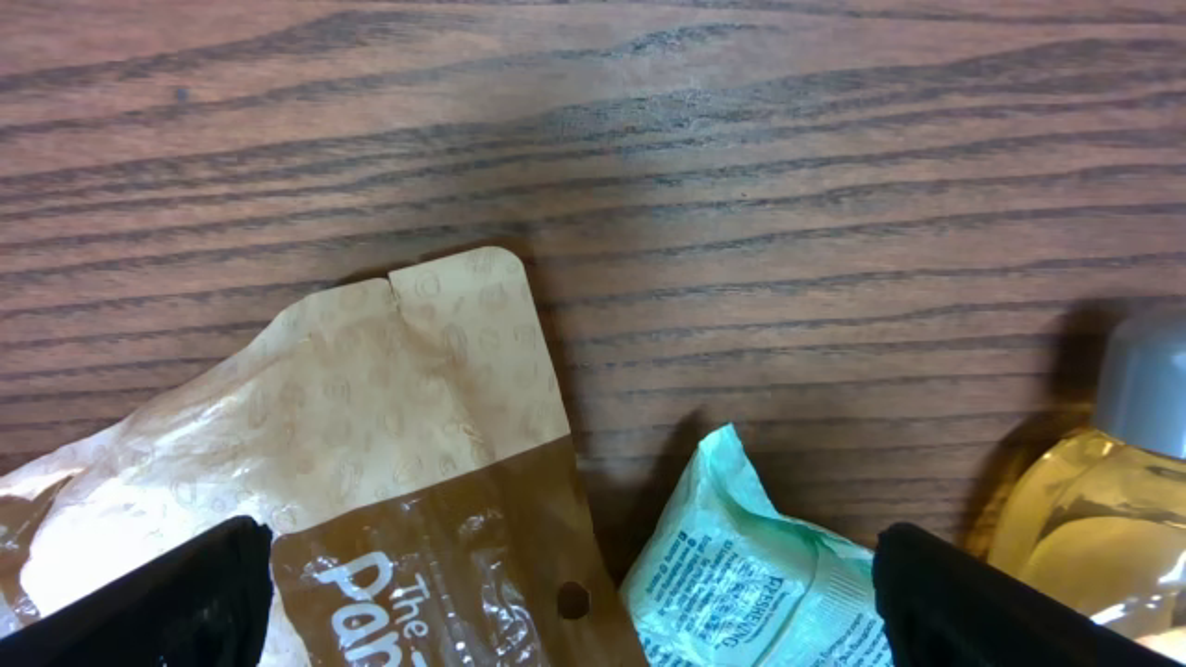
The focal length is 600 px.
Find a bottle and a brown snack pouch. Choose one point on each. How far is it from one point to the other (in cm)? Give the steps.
Bottle: at (1088, 543), depth ≈ 12.3 cm
Brown snack pouch: at (373, 432), depth ≈ 11.6 cm
Difference across the image ≈ 14.7 cm
Depth difference = 12.3 - 11.6 = 0.7 cm
Straight-line distance = √(difference across the image² + depth difference²) = √(14.7² + 0.7²) = 14.7 cm
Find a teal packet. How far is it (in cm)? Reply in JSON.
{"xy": [747, 590], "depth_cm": 12.2}
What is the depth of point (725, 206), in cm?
13.8
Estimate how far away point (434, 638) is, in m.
0.12
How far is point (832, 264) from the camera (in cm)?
14.0
